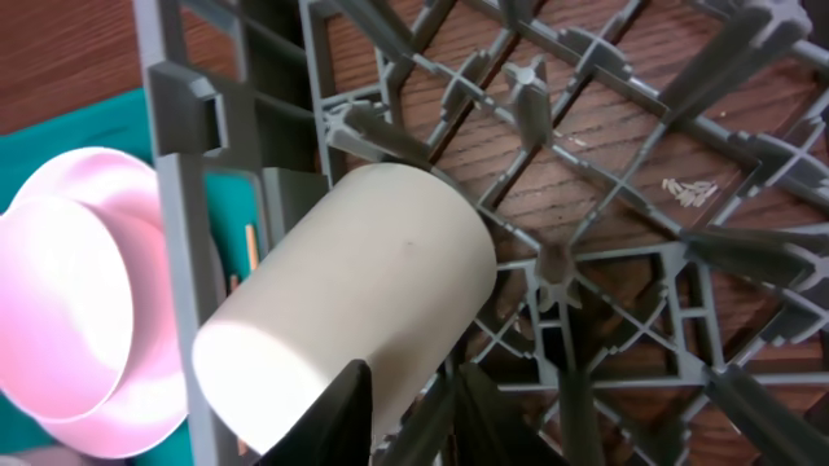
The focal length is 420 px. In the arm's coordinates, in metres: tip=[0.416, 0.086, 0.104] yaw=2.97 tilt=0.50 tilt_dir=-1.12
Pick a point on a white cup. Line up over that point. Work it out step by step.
White cup: pixel (367, 290)
Going straight down, the gripper lands at: (443, 344)
Offset right in the picture ≈ -0.018 m
Offset up in the picture ≈ 0.018 m
Picture right, in the arm's axes = (cos(yaw), sin(yaw)) = (cos(2.97), sin(2.97)) = (-0.985, 0.171)
Picture up, in the arm's axes = (-sin(yaw), cos(yaw)) = (-0.171, -0.985)
Move = offset right × picture right + offset up × picture up = -0.018 × (-0.985, 0.171) + 0.018 × (-0.171, -0.985) = (0.015, -0.021) m
Target = tip + move = (0.416, 0.086) + (0.015, -0.021) = (0.431, 0.065) m
Length of the move = √(0.015² + (-0.021)²) = 0.026 m
Lined up before moving (within 0.02 m)? 0.026 ≥ 0.02, so no
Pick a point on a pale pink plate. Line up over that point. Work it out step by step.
Pale pink plate: pixel (65, 277)
Going straight down, the gripper lands at: (443, 344)
Offset right in the picture ≈ -0.260 m
Offset up in the picture ≈ -0.001 m
Picture right, in the arm's axes = (cos(yaw), sin(yaw)) = (cos(2.97), sin(2.97)) = (-0.985, 0.171)
Picture up, in the arm's axes = (-sin(yaw), cos(yaw)) = (-0.171, -0.985)
Move = offset right × picture right + offset up × picture up = -0.260 × (-0.985, 0.171) + (-0.001) × (-0.171, -0.985) = (0.256, -0.043) m
Target = tip + move = (0.416, 0.086) + (0.256, -0.043) = (0.672, 0.043) m
Length of the move = √(0.256² + (-0.043)²) = 0.260 m
Lined up before moving (within 0.02 m)? 0.260 ≥ 0.02, so no
